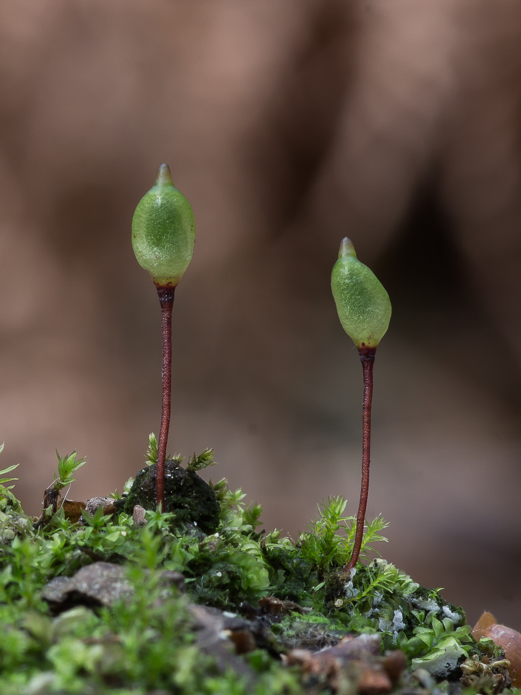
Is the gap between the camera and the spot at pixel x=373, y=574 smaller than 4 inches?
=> Yes.
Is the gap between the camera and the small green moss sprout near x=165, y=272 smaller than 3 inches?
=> Yes.
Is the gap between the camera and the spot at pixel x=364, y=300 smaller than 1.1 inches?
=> No.
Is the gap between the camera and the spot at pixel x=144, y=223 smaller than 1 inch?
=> No.
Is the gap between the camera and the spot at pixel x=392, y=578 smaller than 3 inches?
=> Yes.
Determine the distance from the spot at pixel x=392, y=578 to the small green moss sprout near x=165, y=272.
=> ~1.9 centimetres.
